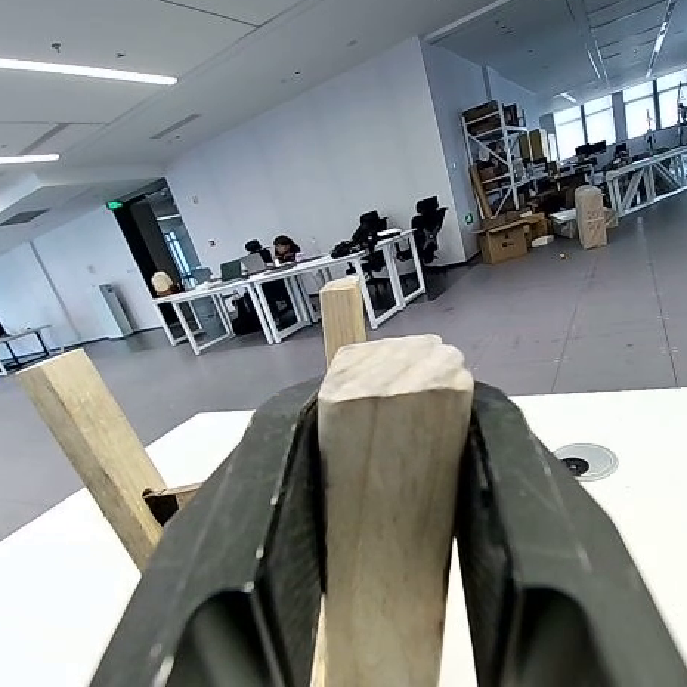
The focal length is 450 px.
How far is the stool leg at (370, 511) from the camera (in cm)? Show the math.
Physical span ≈ 2.2 cm
Endpoints: (324, 511), (454, 511)
Apparent span = 454 − 324 = 130 px
Distance from the camera = focal length × physical span / apparent span = 450 × 2.2 / 130 = 7.6 cm
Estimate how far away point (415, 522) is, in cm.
7.5
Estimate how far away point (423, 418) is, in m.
0.070
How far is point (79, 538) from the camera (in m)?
0.551
